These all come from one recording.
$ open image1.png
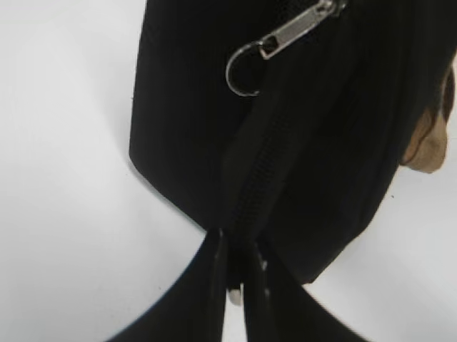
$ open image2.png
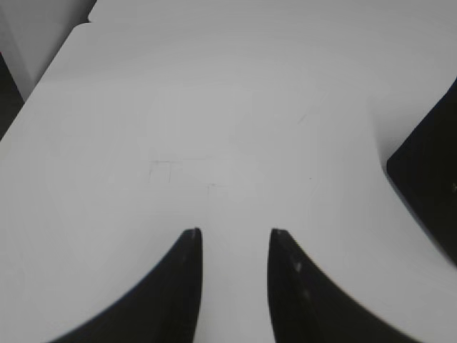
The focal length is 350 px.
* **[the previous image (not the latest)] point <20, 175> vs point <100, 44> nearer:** point <20, 175>
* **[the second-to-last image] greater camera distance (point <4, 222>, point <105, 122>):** point <105, 122>
